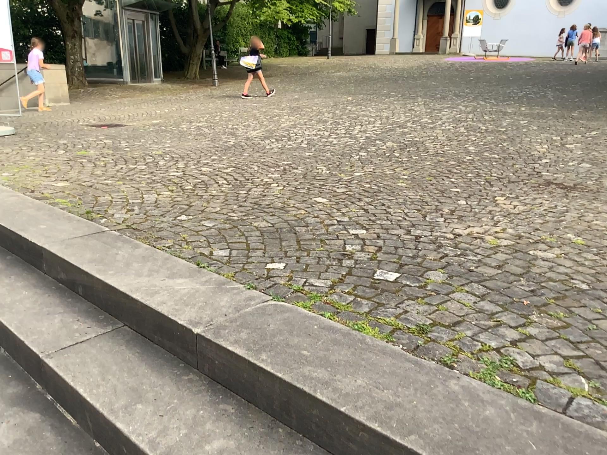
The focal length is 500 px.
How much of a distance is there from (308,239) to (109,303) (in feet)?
3.42

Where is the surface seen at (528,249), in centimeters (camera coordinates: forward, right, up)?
(255, 116, -11)

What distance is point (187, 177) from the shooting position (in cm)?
408

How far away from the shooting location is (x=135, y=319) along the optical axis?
1.93m

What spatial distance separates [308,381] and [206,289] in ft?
2.46

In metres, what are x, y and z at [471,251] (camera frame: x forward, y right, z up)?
(2.49, 0.86, -0.12)

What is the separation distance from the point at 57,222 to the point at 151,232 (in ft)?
1.86

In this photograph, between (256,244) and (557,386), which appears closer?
(557,386)

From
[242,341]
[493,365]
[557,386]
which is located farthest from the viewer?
[242,341]

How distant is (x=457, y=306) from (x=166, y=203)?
82.7 inches

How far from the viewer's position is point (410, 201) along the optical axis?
11.4 ft

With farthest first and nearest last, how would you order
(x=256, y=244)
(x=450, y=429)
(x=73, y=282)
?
(x=256, y=244) → (x=73, y=282) → (x=450, y=429)

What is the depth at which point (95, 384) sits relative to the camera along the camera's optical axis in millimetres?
1598

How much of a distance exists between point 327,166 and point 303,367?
320cm

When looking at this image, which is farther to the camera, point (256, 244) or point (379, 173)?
point (379, 173)

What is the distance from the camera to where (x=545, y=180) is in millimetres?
4312

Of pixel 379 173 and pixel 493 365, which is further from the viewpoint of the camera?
pixel 379 173

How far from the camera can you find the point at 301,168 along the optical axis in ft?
14.4

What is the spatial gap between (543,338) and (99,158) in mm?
4182

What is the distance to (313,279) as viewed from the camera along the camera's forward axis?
2.12 meters

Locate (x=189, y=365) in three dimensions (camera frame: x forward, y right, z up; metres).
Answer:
(1.71, -0.37, -0.47)

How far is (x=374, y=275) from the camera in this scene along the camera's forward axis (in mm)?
2182

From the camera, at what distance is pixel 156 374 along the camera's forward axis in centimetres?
166
